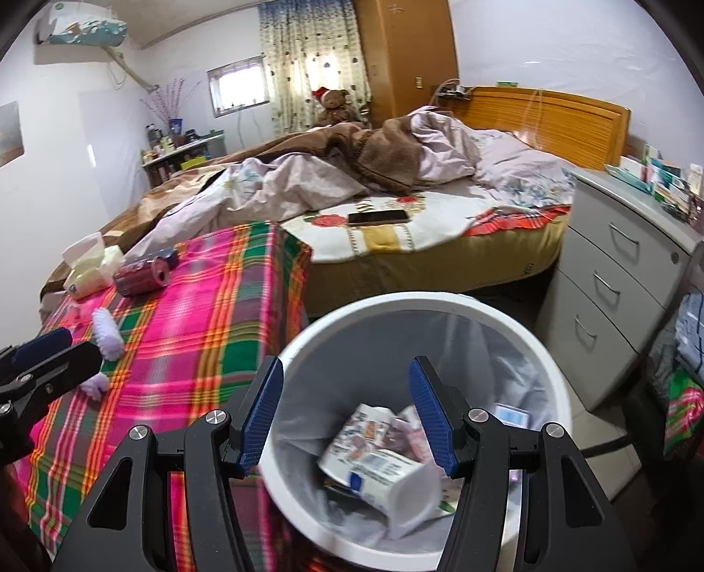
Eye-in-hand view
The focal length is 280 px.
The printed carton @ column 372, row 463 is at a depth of 7.2 inches.
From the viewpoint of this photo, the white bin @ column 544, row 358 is 7.3 inches away.
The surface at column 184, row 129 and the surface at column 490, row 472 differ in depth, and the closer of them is the surface at column 490, row 472.
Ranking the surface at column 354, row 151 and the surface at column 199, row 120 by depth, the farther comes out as the surface at column 199, row 120.
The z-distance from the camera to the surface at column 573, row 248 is 22.6 inches.
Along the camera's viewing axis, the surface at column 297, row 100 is 82.1 inches out.
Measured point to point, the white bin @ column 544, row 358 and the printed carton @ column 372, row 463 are 6.5 inches apart.
